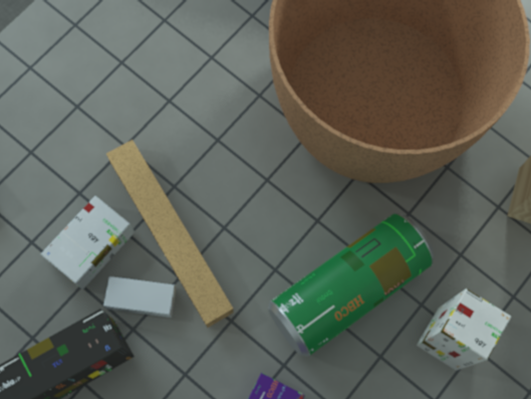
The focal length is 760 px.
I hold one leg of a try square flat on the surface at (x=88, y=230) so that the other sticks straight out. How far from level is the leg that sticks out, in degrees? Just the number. 90
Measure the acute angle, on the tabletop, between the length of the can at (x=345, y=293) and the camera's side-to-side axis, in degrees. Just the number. 36
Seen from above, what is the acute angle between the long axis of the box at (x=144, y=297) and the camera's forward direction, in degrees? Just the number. 86
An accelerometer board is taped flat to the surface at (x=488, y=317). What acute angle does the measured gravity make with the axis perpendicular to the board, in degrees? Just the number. 0
